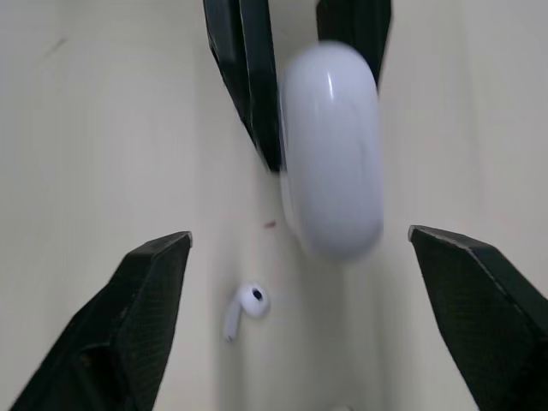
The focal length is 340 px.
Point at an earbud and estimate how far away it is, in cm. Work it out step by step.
Position in the image: (250, 297)
Edge pixels: (224, 323), (264, 290)
Size in the image = sqrt((264 - 224)^2 + (323 - 290)^2) = 52 px
Physical size: about 2.6 cm
Depth = focal length * physical size / size in the image = 340 * 2.6 / 52 = 17.0 cm
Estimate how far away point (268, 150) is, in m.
0.083
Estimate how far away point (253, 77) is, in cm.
8.2
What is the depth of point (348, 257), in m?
0.089
